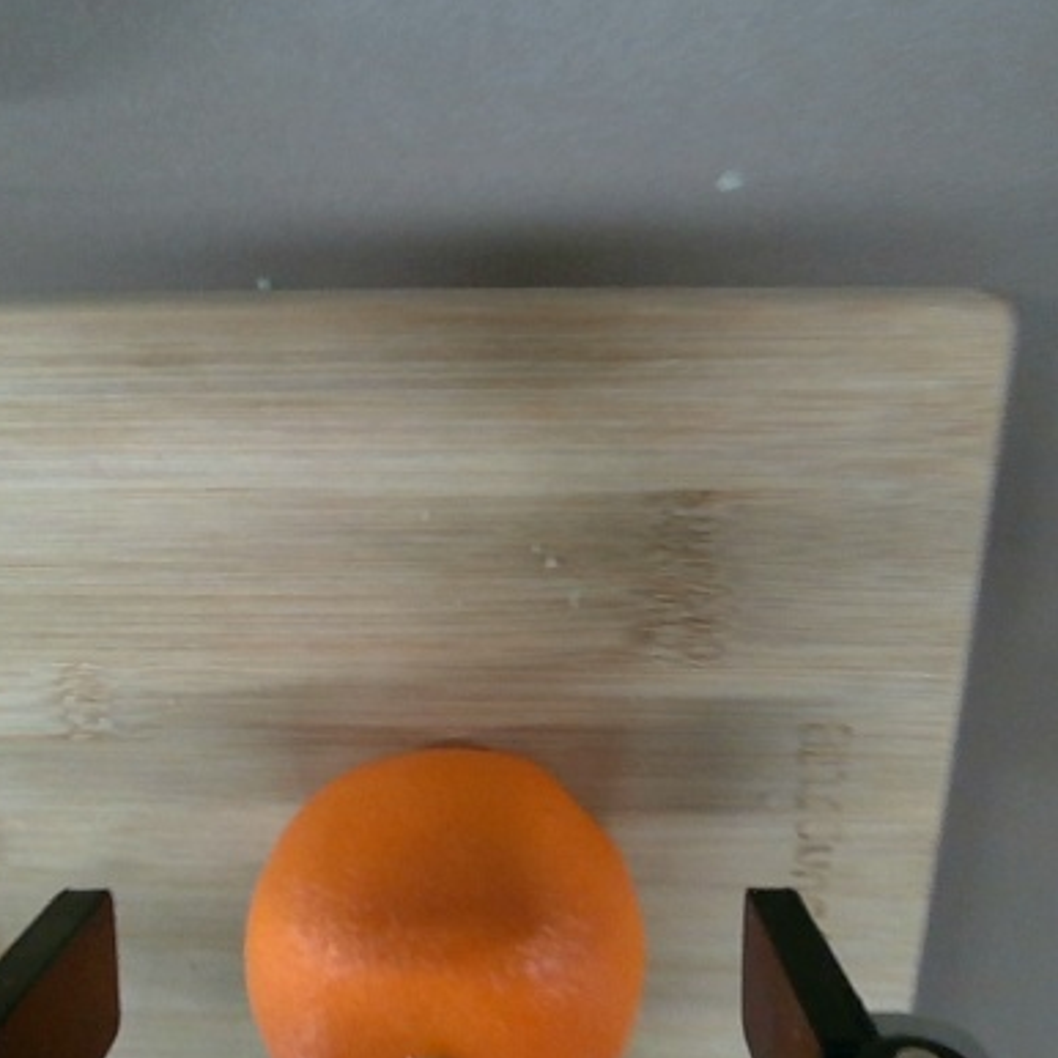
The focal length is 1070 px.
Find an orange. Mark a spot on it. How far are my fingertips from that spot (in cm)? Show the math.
Where the fingertips would meet: pixel (432, 912), depth ~ 16.4 cm
Orange: pixel (445, 922), depth ~ 17.8 cm
Ahead = object depth - fingertip depth = 17.8 - 16.4 = 1.4 cm
Right of the fingertips ~ 0.1 cm
Down from the fingertips ~ 0.7 cm
Distance = sqrt(ahead**2 + right**2 + down**2) = sqrt(1.4**2 + 0.1**2 + 0.7**2) = 1.6 cm
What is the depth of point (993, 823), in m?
0.232
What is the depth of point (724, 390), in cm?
19.2
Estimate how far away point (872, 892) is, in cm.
23.0
